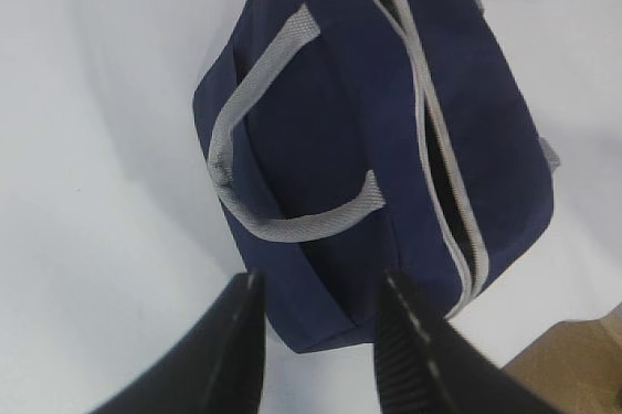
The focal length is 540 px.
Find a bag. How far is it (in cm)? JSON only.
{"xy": [367, 128], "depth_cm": 28.5}
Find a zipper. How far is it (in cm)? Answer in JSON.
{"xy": [462, 236], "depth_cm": 30.7}
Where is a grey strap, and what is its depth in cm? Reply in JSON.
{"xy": [301, 29], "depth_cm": 29.6}
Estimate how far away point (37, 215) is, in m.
0.436
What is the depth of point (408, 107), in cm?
29.0
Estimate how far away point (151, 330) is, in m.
0.431
